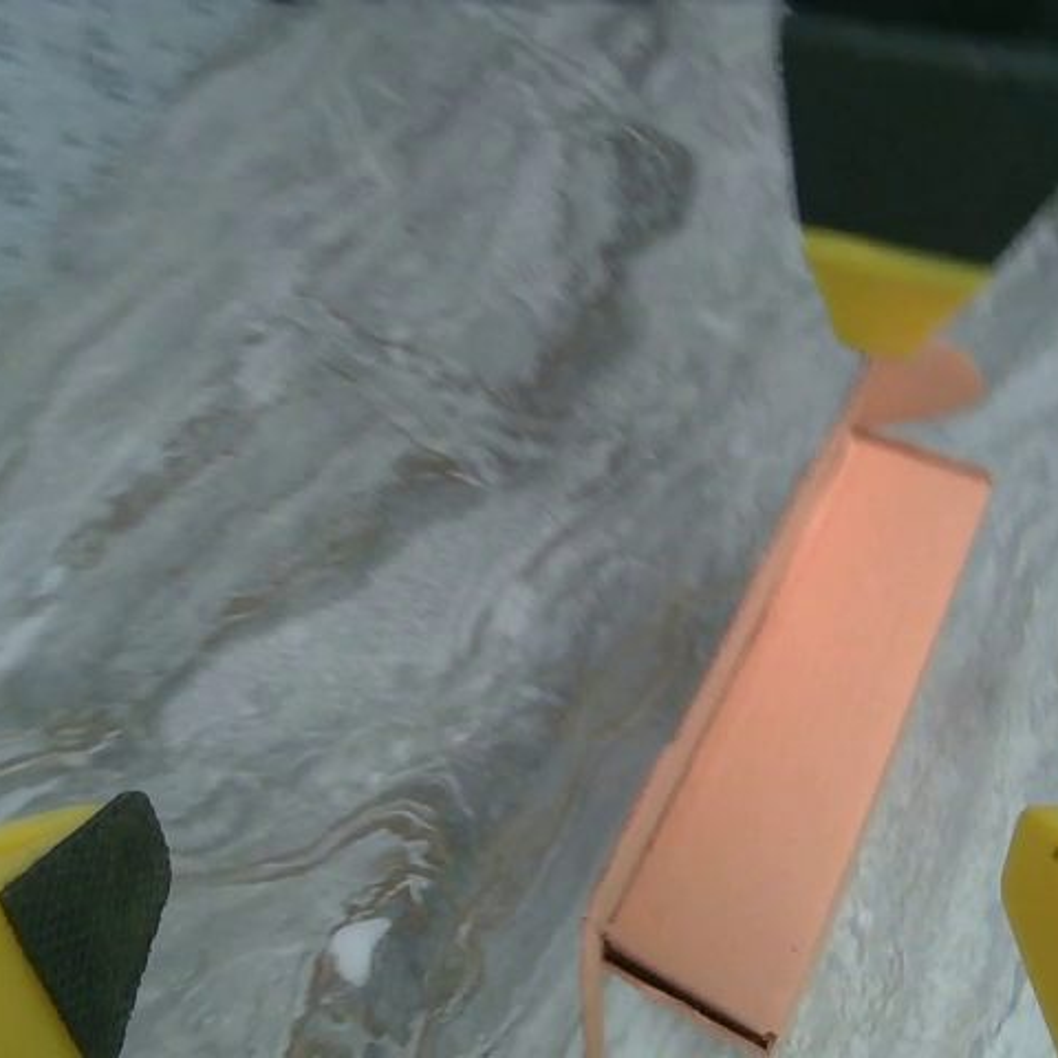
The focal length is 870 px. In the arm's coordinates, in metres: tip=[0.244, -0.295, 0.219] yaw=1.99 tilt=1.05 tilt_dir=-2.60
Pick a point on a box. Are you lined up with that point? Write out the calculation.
Box: pixel (816, 728)
Going straight down, the gripper lands at: (676, 976)
Error right in the picture ≈ 0.036 m
Error up in the picture ≈ 0.051 m
Picture right, in the arm's axes = (cos(yaw), sin(yaw)) = (cos(1.99), sin(1.99)) = (-0.407, 0.913)
Picture up, in the arm's axes = (-sin(yaw), cos(yaw)) = (-0.913, -0.407)
Move = error right × picture right + error up × picture up = 0.036 × (-0.407, 0.913) + 0.051 × (-0.913, -0.407) = (-0.061, 0.012) m
Target = tip + move = (0.244, -0.295) + (-0.061, 0.012) = (0.183, -0.283) m
Distance to move = √((-0.061)² + 0.012²) = 0.062 m
Lined up (within 0.02 m)? 0.062 ≥ 0.02, so no
